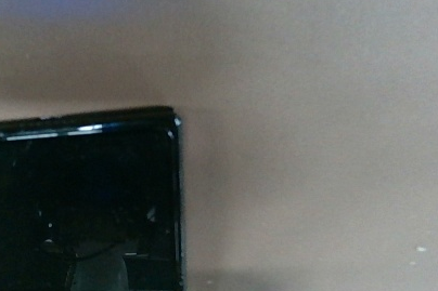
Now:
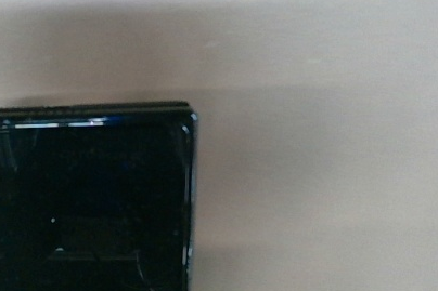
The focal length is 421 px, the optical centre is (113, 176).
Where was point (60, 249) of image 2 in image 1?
moved
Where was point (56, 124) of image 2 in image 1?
moved
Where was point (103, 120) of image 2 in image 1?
moved
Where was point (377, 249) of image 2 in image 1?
out of view
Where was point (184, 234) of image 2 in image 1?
moved
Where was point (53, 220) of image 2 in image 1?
moved
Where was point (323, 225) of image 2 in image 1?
out of view
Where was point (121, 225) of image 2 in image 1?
moved
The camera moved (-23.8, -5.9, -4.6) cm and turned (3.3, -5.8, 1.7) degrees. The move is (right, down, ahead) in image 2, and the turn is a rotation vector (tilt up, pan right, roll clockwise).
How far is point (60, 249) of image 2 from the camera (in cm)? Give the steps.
In image 1: it moved, so can't triangulate
Estimated depth ≈ 12.1 cm
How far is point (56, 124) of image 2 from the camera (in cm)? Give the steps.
In image 1: it moved, so can't triangulate
Estimated depth ≈ 10.7 cm
